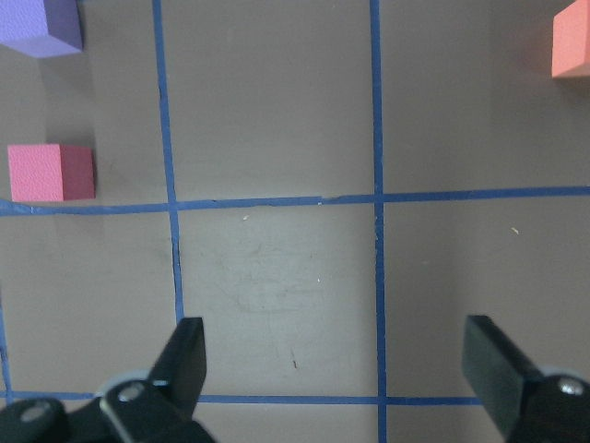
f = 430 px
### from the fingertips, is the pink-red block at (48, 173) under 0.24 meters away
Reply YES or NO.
NO.

